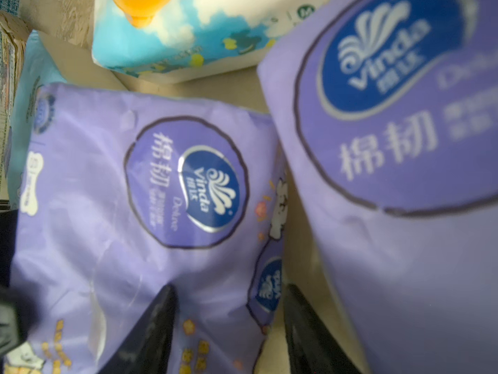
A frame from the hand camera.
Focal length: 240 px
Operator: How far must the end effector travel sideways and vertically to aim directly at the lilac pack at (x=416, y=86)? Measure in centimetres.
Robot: right: 3.6, then up: 8.1
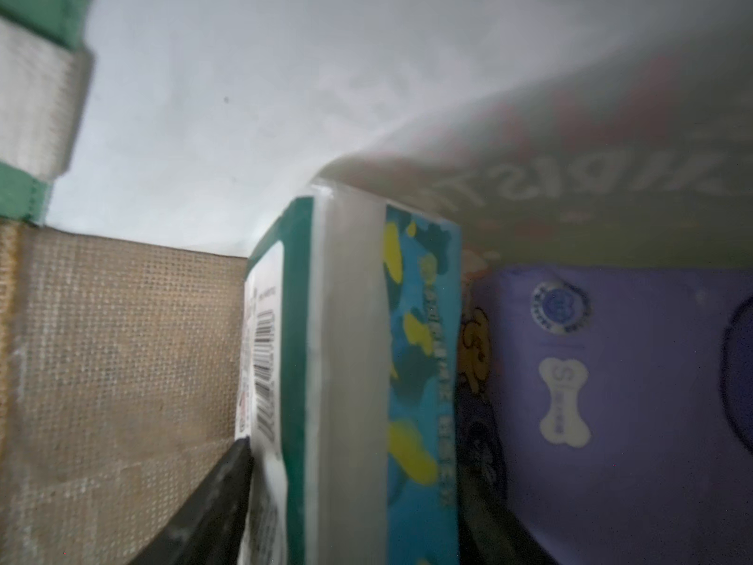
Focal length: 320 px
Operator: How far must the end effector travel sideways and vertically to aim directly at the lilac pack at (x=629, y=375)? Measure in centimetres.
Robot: right: 7.8, then up: 2.7
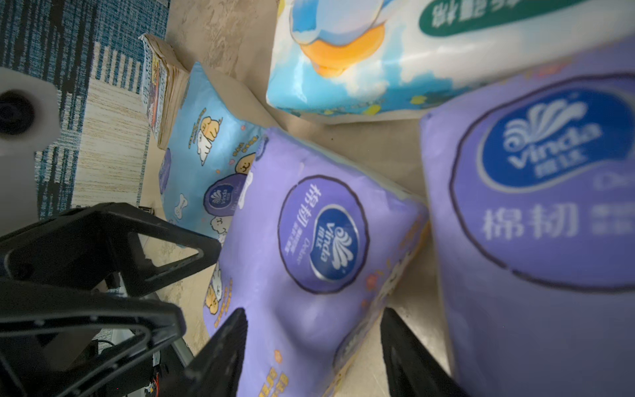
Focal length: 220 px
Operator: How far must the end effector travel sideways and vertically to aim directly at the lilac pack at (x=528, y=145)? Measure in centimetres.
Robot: right: 5.2, then up: 7.4
